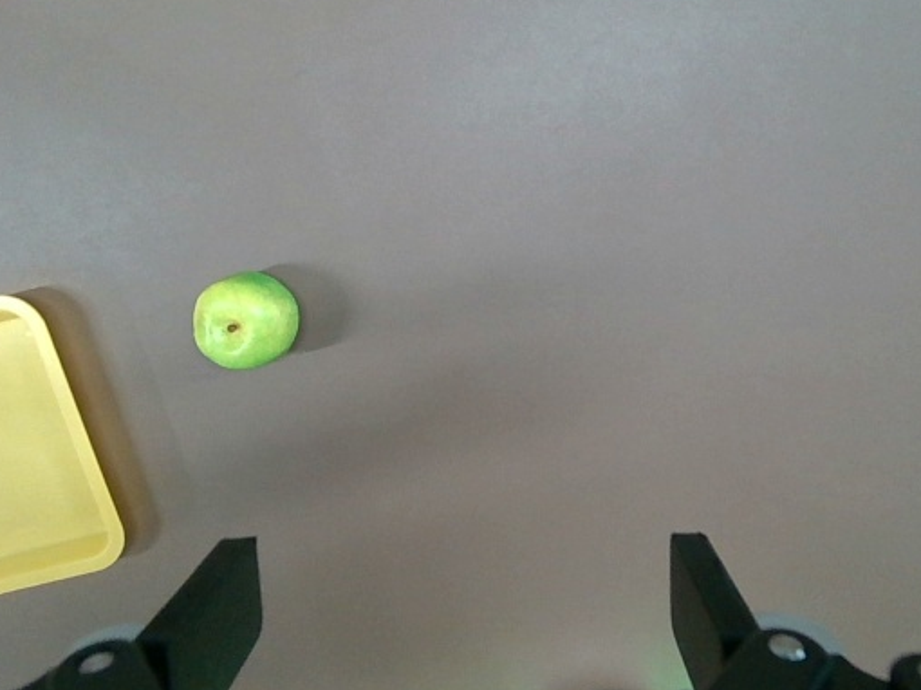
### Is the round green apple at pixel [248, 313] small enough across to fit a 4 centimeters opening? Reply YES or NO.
NO.

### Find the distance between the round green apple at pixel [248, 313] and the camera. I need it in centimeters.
Looks like 55.0 centimeters.

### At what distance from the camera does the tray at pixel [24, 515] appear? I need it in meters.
Somewhere near 0.653 meters.

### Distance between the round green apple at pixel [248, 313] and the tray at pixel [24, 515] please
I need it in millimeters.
Roughly 335 millimeters.

